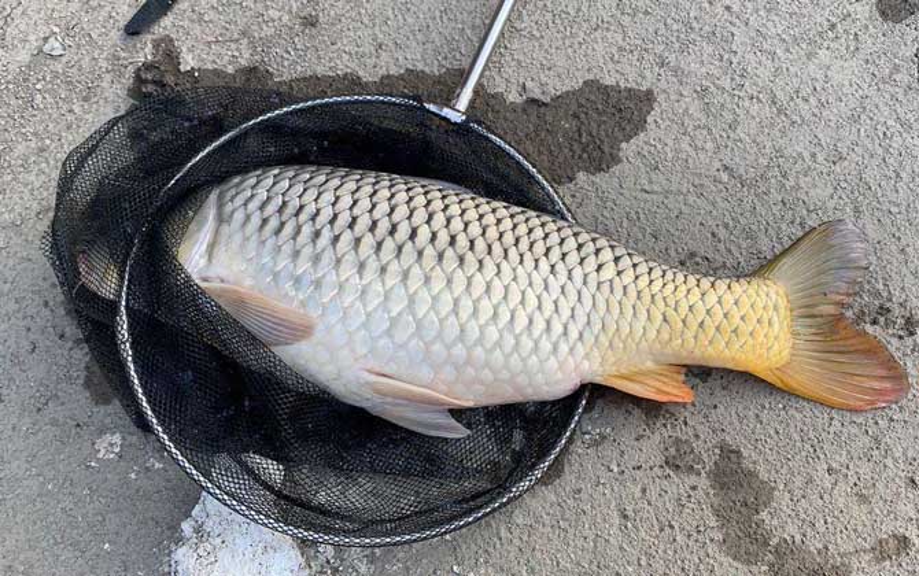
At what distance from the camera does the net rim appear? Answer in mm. 1121 millimeters.
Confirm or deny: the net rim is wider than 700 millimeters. No.
